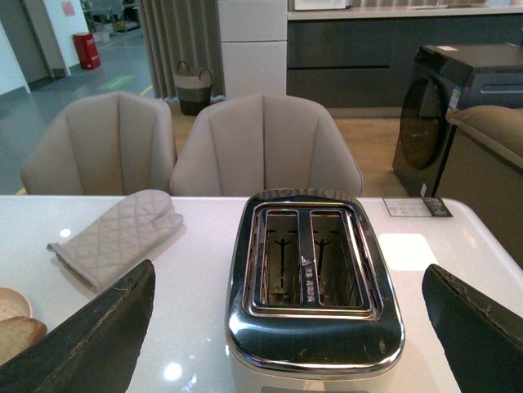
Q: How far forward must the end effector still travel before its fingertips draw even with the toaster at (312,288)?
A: 5.6 inches
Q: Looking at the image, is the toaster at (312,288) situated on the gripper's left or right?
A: Right
